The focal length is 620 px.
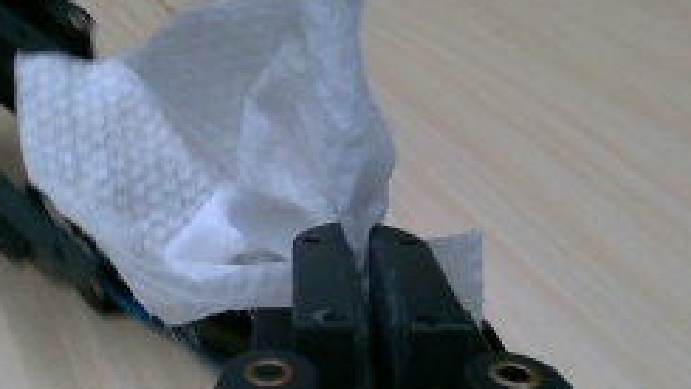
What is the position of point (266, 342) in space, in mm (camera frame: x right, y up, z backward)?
(-11, -20, -83)

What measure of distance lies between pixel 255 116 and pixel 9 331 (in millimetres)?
152

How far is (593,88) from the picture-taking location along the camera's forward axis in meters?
0.316

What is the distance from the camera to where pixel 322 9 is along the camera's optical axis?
114 millimetres

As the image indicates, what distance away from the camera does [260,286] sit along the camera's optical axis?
10.4 centimetres

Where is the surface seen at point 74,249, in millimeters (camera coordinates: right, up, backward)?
(-77, -16, -169)

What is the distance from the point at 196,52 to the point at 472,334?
0.088 metres

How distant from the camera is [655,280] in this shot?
0.759ft

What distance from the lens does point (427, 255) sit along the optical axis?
9.3cm

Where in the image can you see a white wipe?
(243, 159)

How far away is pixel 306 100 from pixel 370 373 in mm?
51

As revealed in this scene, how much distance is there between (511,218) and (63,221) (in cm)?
16.9

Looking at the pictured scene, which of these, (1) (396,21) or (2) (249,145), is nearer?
(2) (249,145)

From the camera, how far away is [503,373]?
69 millimetres

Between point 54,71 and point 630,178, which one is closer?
point 54,71

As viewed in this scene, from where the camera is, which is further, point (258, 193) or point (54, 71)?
point (54, 71)

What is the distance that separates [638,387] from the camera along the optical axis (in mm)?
201

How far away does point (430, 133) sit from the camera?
0.289 m
